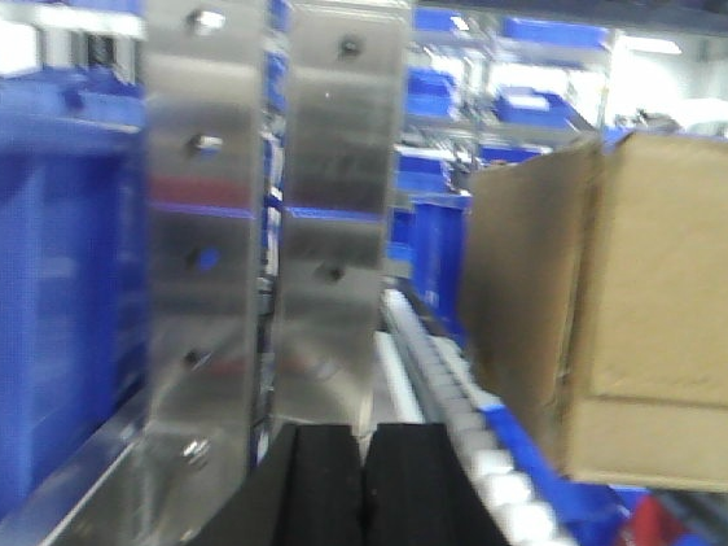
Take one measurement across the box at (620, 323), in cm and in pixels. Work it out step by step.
True size ≈ 18.4 cm
Opposite edges: (620, 142), (620, 483)
Size in the image = 483 - 142 = 341 px
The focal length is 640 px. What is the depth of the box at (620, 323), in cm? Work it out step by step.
Depth = focal length × true size / size in the image = 640 × 18.4 / 341 = 34.5 cm
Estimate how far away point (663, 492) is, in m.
0.416
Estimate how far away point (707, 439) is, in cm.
35.5
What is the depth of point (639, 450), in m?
0.356
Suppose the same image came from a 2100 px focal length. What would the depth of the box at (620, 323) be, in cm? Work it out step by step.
Depth = focal length × true size / size in the image = 2100 × 18.4 / 341 = 113.3 cm
